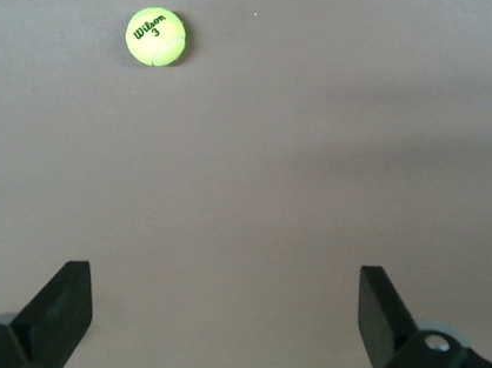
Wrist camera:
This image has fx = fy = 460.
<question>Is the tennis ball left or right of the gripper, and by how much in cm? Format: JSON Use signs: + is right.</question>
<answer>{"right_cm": -10.3}</answer>
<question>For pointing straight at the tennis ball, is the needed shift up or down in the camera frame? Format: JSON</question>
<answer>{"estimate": "up"}</answer>
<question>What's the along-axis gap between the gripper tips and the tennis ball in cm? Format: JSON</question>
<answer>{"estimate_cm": 36.5}</answer>
